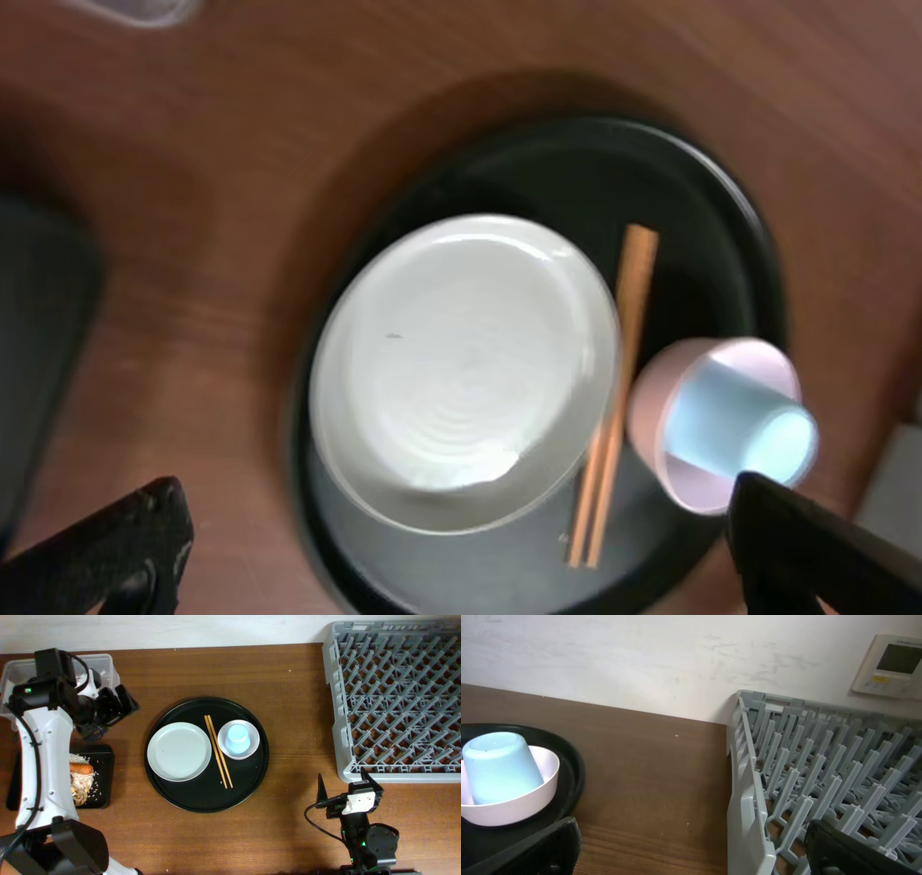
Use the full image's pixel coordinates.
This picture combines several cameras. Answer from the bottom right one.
the cup at [501, 771] offset left or right of the jaws (m):
0.211 left
end effector advance needed to reach the cup at [501, 771] (m):
0.148
